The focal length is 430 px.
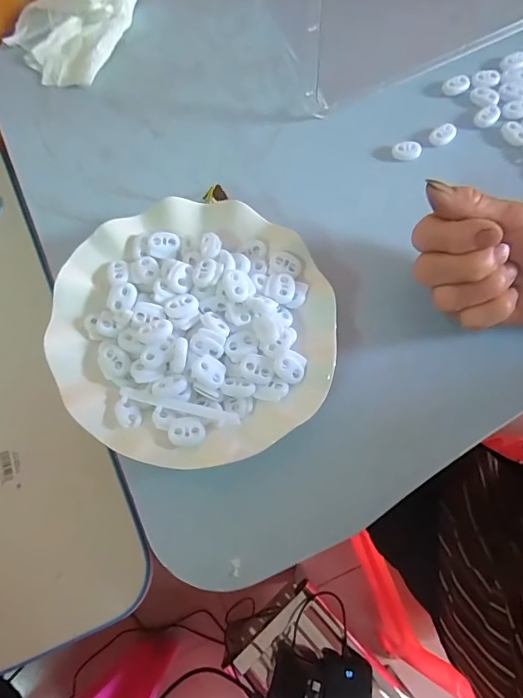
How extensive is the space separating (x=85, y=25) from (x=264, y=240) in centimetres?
27.0

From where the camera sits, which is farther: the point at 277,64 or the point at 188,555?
the point at 277,64

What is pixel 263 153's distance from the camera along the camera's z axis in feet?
1.16

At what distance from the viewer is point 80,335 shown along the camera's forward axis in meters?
0.27

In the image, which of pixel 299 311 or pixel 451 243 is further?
pixel 299 311

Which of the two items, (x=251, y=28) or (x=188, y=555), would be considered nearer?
(x=188, y=555)

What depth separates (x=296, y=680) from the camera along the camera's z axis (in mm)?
626

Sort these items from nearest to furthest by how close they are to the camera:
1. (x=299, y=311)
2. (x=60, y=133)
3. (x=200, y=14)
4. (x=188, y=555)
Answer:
(x=188, y=555) < (x=299, y=311) < (x=60, y=133) < (x=200, y=14)

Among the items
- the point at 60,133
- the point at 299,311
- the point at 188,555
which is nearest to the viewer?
the point at 188,555

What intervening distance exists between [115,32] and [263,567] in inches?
17.67

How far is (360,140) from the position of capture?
1.192 feet

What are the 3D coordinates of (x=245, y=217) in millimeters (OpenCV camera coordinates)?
(-12, -91, 304)

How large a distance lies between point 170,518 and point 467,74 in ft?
1.38

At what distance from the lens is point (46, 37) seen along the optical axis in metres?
0.37

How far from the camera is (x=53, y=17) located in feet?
1.22

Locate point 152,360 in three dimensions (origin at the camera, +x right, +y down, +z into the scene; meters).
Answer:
(-0.067, 0.007, 0.257)

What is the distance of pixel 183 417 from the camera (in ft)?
0.84

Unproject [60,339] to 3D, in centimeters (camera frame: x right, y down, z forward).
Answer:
(-13.1, -0.6, 26.9)

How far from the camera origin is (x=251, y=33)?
0.39 meters

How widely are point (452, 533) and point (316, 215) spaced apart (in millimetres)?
319

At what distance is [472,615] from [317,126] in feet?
1.43

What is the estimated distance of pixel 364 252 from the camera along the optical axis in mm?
333

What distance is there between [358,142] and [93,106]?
22.1 centimetres
